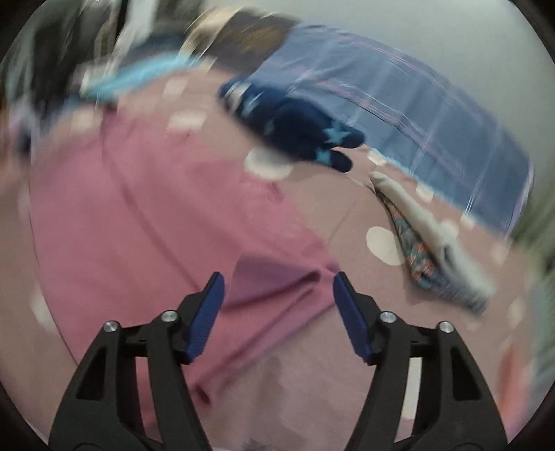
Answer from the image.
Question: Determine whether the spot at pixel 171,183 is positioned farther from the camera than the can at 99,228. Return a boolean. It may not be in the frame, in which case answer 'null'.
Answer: null

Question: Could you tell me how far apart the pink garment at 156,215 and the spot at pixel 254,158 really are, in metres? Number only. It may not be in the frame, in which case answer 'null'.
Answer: 0.162

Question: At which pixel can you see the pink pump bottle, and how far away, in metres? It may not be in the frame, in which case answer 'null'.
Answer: null

